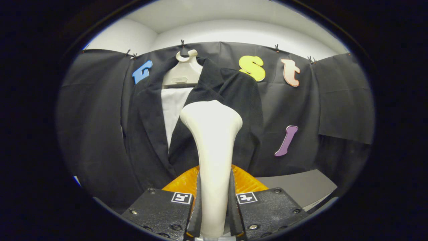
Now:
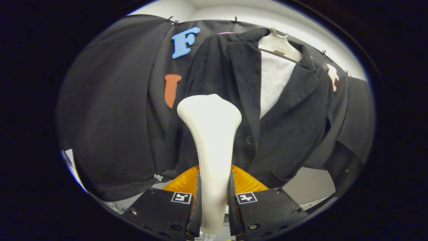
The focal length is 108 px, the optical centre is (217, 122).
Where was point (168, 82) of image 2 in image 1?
hidden
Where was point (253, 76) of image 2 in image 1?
[155, 118]
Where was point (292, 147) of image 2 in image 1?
hidden
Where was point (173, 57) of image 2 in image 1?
hidden
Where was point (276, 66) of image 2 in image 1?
[174, 101]
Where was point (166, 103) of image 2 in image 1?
hidden
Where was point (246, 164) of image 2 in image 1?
hidden
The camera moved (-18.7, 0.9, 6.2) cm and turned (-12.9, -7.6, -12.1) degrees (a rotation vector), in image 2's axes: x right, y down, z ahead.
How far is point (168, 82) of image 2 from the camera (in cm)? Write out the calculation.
Match in image 1: hidden, so can't triangulate
Estimated depth ≈ 75.4 cm
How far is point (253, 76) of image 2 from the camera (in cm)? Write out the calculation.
Match in image 1: (155, 118)
Lens distortion: too large to triangulate
Estimated depth ≈ 19.0 cm
